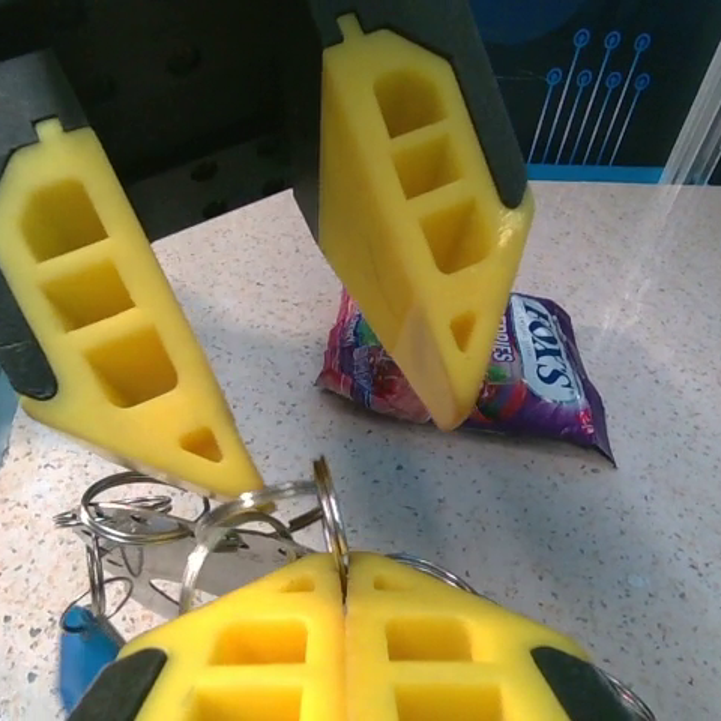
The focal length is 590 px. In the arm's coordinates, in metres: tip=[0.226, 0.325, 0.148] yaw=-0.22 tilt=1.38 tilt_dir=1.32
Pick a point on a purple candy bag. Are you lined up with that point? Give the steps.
Purple candy bag: pixel (515, 362)
Where the gripper would land if it went straight down: below the image
Error right in the image ~ 0.109 m
Error up in the image ~ 0.207 m
Image right, in the arm's axes = (cos(yaw), sin(yaw)) = (cos(-0.22), sin(-0.22)) = (0.976, -0.218)
Image up, in the arm's axes = (-sin(yaw), cos(yaw)) = (0.218, 0.976)
Move = error right * image right + error up * image up = 0.109 * (0.976, -0.218) + 0.207 * (0.218, 0.976) = (0.152, 0.178) m
Target = tip + move = (0.226, 0.325) + (0.152, 0.178) = (0.378, 0.503) m
Distance to move = sqrt(0.152**2 + 0.178**2) = 0.234 m
Lined up (within 0.02 m)? 0.234 >= 0.02, so no
